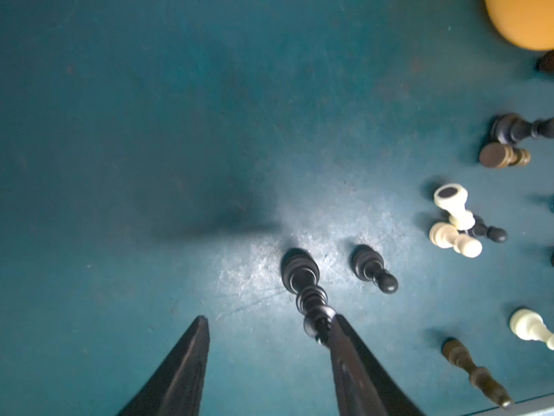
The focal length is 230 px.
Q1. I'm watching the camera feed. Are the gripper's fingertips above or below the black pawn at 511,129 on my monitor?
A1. below

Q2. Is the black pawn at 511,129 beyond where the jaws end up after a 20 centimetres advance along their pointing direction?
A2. nope

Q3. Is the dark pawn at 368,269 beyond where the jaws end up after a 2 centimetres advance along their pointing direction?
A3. yep

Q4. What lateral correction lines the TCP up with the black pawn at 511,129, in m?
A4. right: 0.151

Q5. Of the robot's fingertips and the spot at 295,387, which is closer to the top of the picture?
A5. the robot's fingertips

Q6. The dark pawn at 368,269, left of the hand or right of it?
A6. right

